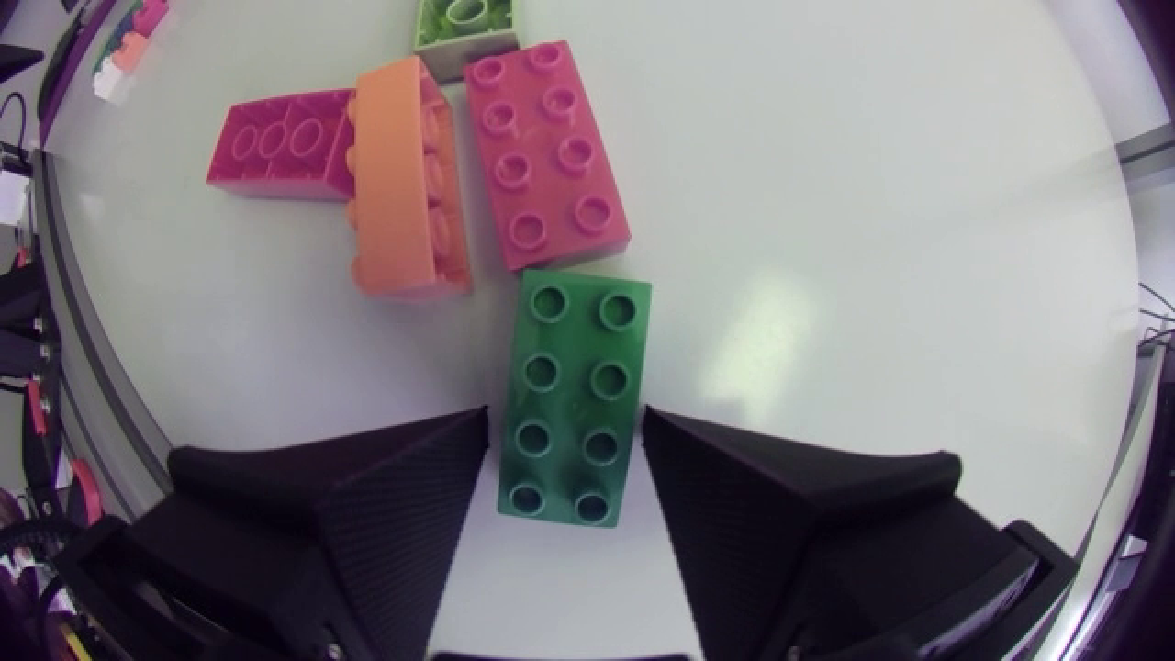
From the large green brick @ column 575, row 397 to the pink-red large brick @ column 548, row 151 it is 6.2 cm.
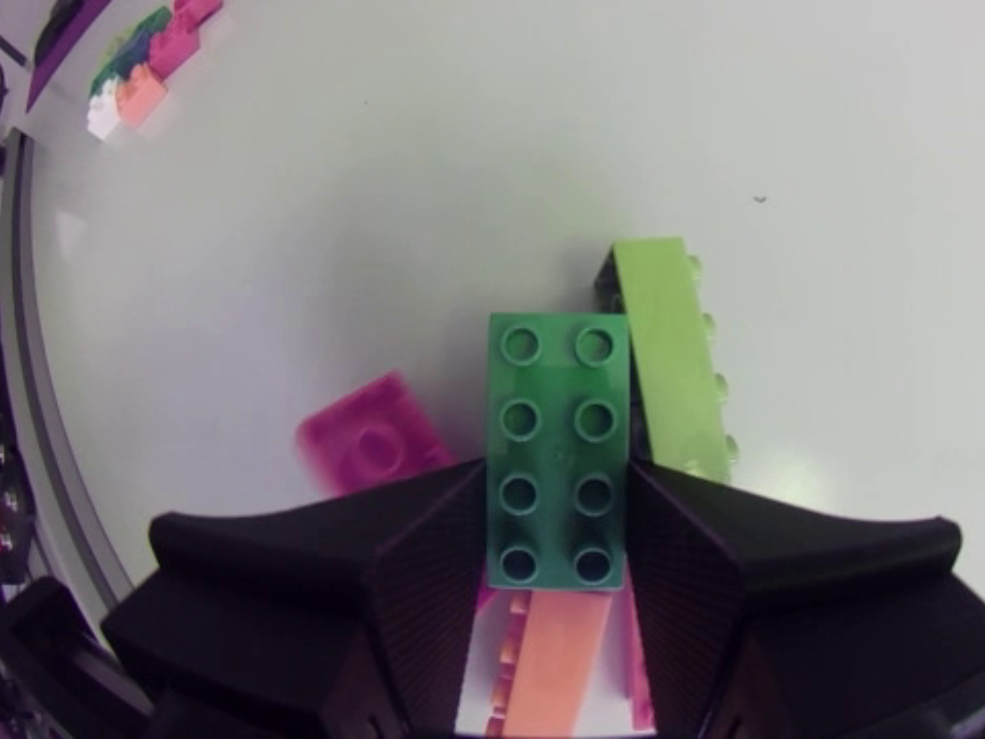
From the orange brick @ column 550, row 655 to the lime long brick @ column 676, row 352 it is 8.1 cm.
